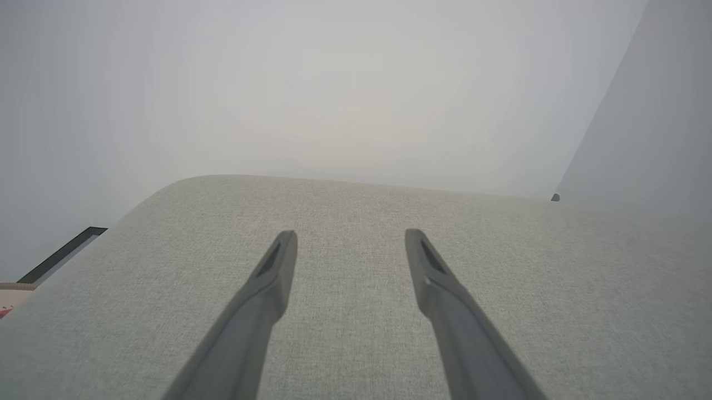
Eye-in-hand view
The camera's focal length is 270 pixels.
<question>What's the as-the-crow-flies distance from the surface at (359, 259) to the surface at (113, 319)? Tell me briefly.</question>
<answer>Around 23.3 cm, point to point.</answer>
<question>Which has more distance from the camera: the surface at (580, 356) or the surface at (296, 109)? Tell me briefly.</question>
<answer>The surface at (296, 109) lies farther out.</answer>
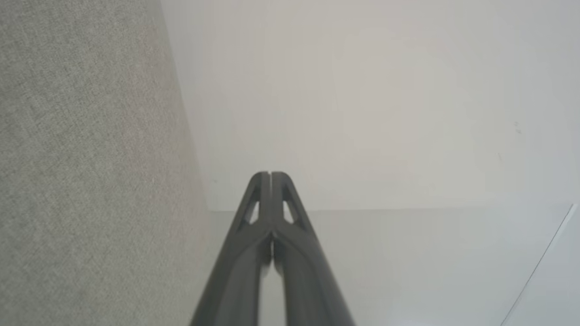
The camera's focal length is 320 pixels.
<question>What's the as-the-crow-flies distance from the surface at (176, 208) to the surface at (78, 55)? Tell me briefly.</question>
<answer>Around 20.3 cm, point to point.</answer>
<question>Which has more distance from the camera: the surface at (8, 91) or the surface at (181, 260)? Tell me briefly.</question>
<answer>The surface at (181, 260) lies farther out.</answer>
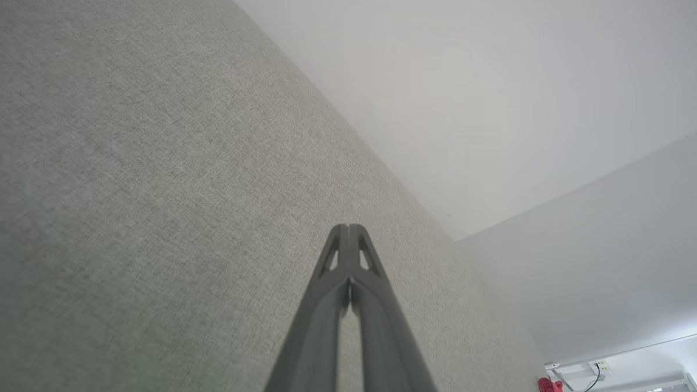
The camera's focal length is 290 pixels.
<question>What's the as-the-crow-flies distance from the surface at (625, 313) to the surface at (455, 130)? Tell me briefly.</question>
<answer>Around 92.0 cm, point to point.</answer>
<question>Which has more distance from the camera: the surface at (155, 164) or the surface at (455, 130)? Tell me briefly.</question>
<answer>The surface at (455, 130) lies farther out.</answer>
